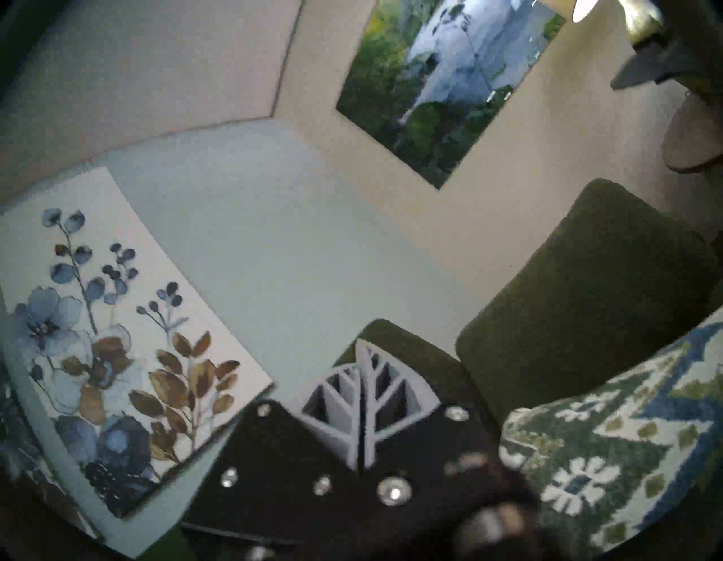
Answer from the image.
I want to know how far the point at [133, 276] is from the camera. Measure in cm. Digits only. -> 84.6
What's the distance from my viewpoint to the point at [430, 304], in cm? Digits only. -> 146.0
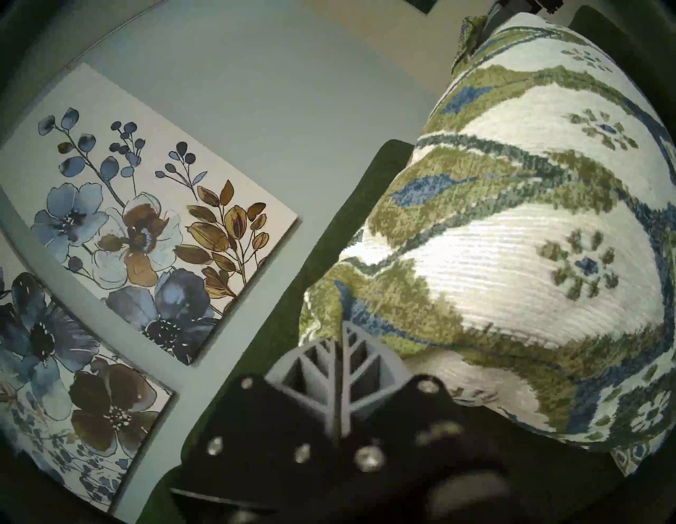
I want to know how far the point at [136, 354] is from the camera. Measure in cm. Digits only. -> 68.6
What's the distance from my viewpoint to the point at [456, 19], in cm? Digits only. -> 102.6
